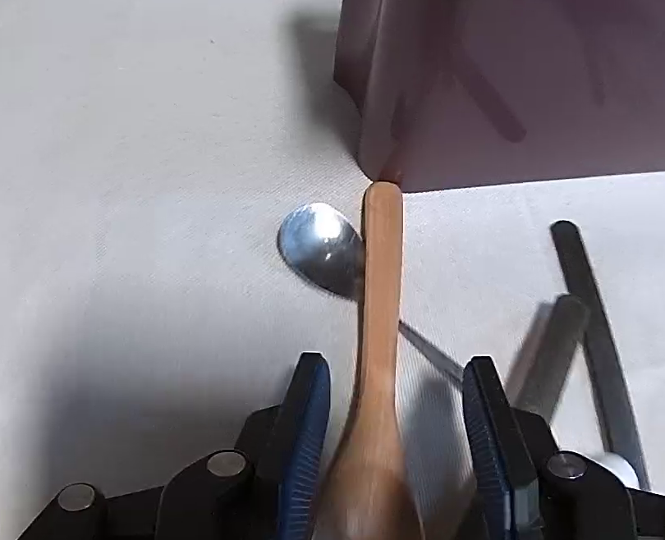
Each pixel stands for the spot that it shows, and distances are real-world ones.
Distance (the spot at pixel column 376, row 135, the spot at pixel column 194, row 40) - 11.2cm
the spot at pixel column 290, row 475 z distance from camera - 8.4cm
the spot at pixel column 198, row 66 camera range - 20.4cm
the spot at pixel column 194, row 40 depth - 21.3cm
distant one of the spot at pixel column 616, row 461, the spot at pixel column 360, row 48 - The spot at pixel column 360, row 48
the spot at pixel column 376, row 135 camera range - 16.5cm
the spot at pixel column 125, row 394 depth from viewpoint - 13.2cm
